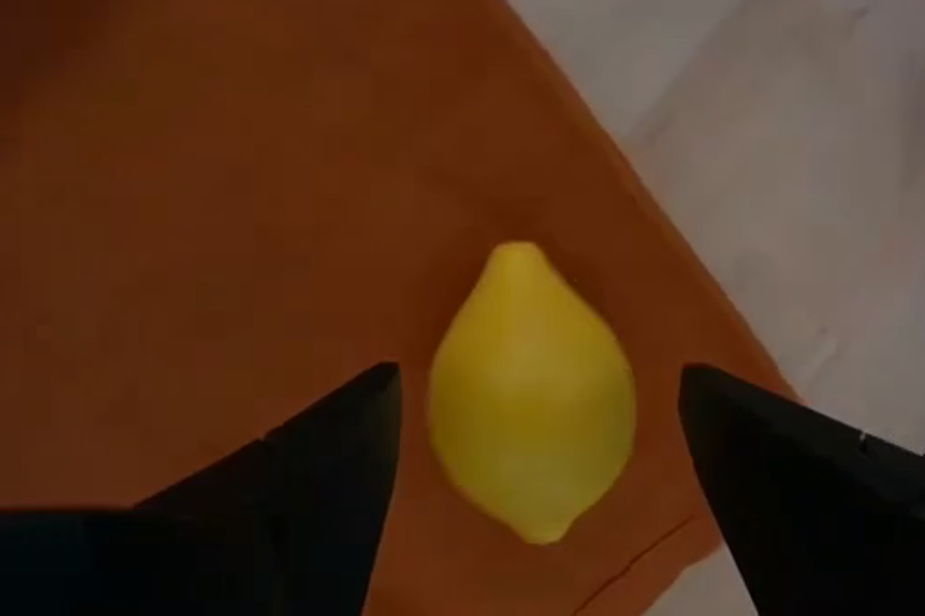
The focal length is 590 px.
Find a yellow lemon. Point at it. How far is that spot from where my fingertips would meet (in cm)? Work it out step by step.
Where the fingertips would meet: at (545, 397), depth ≈ 11.0 cm
Yellow lemon: at (533, 395), depth ≈ 12.4 cm
Forward = object depth − fingertip depth = 12.4 − 11.0 = 1.4 cm
Right of the fingertips ≈ -0.1 cm
Down from the fingertips ≈ 0.2 cm
Total distance = √(forward² + right² + down²) = √(1.4² + (-0.1)² + 0.2²) = 1.4 cm
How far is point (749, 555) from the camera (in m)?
0.085
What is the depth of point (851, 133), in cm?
17.2
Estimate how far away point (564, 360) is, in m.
0.126
